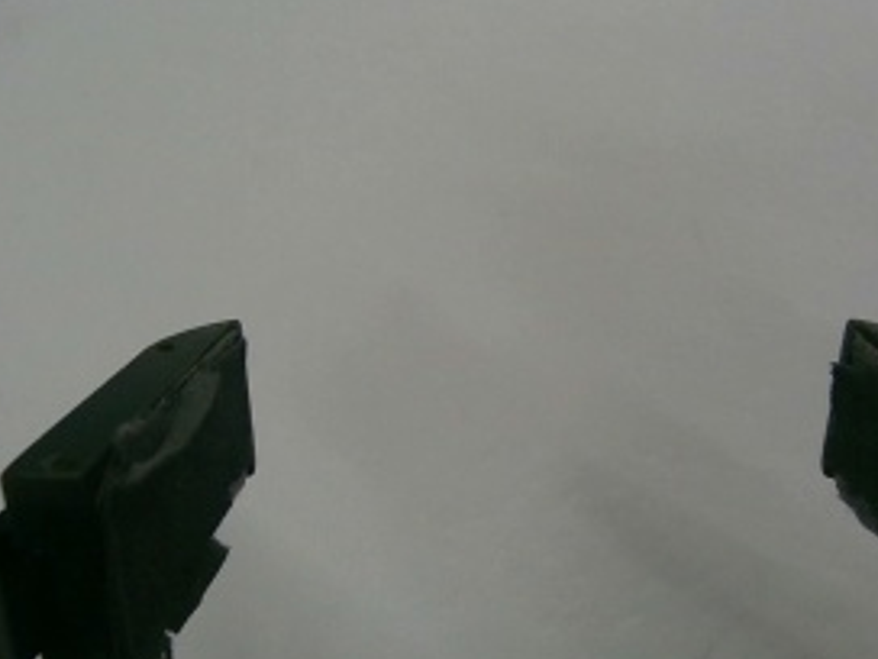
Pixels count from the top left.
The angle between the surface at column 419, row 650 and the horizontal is 0°.
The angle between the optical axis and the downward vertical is 32°.
